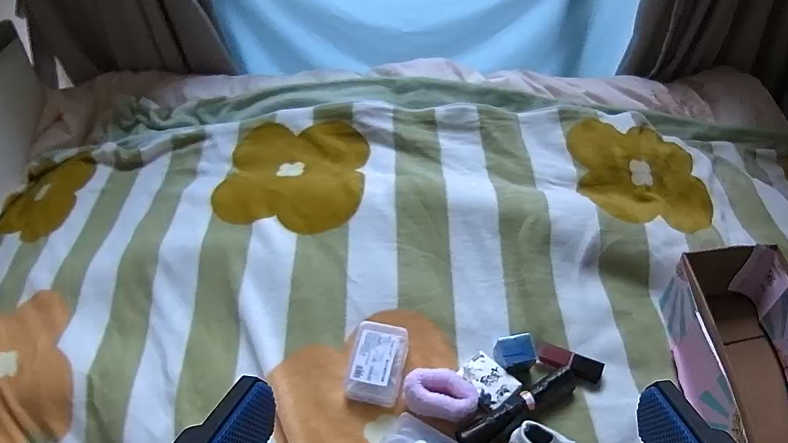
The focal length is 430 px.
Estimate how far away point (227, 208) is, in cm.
57.9
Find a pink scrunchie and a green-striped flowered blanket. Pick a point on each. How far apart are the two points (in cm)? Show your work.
Pink scrunchie: at (432, 392), depth ≈ 42.2 cm
Green-striped flowered blanket: at (201, 249), depth ≈ 52.1 cm
Gap across the image ≈ 35.6 cm
Depth gap = 52.1 − 42.2 = 9.9 cm
Total distance = √(gap across the image² + depth gap²) = √(35.6² + 9.9²) = 37.0 cm
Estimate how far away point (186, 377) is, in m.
0.418
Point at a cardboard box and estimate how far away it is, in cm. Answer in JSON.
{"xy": [741, 322], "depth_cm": 50.3}
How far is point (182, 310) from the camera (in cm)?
46.4
